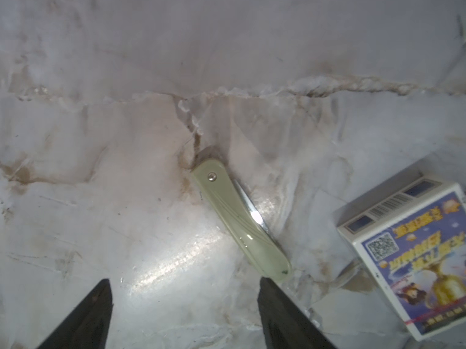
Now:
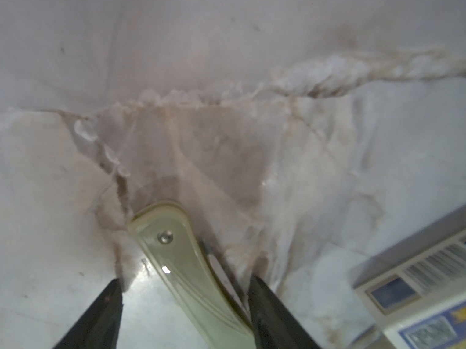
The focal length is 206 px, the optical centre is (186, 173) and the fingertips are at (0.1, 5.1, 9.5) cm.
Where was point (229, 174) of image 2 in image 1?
[260, 138]
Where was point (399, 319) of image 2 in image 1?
[362, 234]
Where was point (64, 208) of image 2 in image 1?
[160, 151]
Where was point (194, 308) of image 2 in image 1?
[234, 224]
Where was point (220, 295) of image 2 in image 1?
[250, 216]
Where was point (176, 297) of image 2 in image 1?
[221, 217]
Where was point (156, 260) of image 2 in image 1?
[207, 191]
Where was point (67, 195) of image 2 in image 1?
[164, 144]
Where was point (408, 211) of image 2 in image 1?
[368, 171]
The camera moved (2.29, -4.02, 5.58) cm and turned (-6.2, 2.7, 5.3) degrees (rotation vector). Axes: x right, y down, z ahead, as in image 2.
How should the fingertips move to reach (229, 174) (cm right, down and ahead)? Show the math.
Same point in image 1: (260, 138)
Lens distortion: small
Without the rotation = (260, 138) rotated by (6.2, -2.7, -5.3) degrees = (246, 109)
Shift in y = 109 - 174 = -65 px
Pixels from centre = 109 - 173 = -64 px
Depth = (focal length × move down - pixels from centre × move ahead) / shift = (206 × (-4.02) - (-64) × 5.58) / (-65) = (-828.12 - (-357.12)) / (-65) = -471 / (-65) = 7.2 cm
Right of the camera = (x - centre x) × depth / focal length = (229 - 186) × 7.2 / 206 = 1.5 cm
Down from the camera = (y - centre y) × depth / focal length = (174 - 173) × 7.2 / 206 = 0.0 cm
From the fingertips = (right, down, depth) - fingertips = (1.5, 0.0, 7.2) - (0.1, 5.1, 9.5) = (1.4, -5.1, -2.3) cm
Is that point where the fingertips would close? no
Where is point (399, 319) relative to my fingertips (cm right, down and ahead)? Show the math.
Same point in image 1: (362, 234)
Lens distortion: small
Without the rotation = (362, 234) rotated by (6.2, -2.7, -5.3) degrees = (346, 194)
Shift in y = 194 - 319 = -125 px
Pixels from centre = 194 - 173 = 21 px
Depth = (focal length × move down - pixels from centre × move ahead) / shift = (206 × (-4.02) - 21 × 5.58) / (-125) = (-828.12 - 117.18) / (-125) = -945.3 / (-125) = 7.6 cm
Right of the camera ≈ 7.8 cm
Down from the camera ≈ 5.0 cm
From the fingertips = (right, down, depth) - fingertips = (7.8, 5.0, 7.6) - (0.1, 5.1, 9.5) = (7.7, -0.1, -1.9) cm
Is that point where the fingertips would close? no
